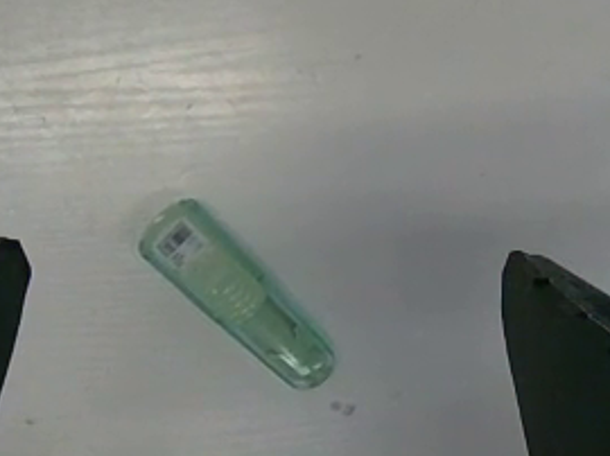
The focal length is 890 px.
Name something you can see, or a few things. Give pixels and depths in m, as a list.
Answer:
- green marker (238, 294): 0.321 m

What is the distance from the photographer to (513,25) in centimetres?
32.5

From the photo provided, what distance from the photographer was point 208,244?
1.050 ft

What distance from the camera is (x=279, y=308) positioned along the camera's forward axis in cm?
32.6

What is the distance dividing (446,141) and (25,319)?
16.9cm

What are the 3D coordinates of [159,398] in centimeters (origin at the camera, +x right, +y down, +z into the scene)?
(-5.4, 6.3, 33.6)

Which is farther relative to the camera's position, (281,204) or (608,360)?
(281,204)

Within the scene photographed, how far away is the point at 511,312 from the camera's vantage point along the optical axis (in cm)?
14.5

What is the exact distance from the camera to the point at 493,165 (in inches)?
13.00

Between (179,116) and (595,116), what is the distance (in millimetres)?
154

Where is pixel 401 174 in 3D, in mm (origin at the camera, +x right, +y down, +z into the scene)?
(36, -20, 330)

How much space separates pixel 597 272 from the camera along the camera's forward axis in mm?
336

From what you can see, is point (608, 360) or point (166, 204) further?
point (166, 204)

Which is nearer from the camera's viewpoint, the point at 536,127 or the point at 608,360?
the point at 608,360

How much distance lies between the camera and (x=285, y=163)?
1.075ft

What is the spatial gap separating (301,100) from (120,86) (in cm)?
6.7

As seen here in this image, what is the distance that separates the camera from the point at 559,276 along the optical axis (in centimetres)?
12.8

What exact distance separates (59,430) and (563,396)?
0.844ft
